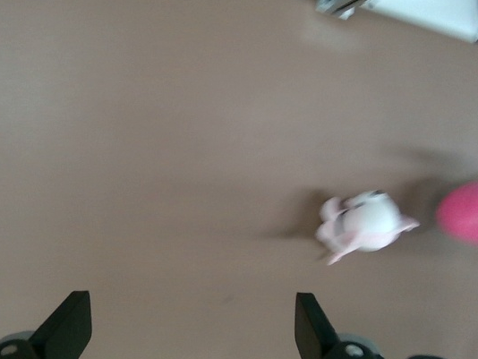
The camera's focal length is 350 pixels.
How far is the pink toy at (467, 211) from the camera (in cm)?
81.3
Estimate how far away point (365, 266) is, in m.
0.844
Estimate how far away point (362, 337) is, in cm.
87.2
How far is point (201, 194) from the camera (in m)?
0.710
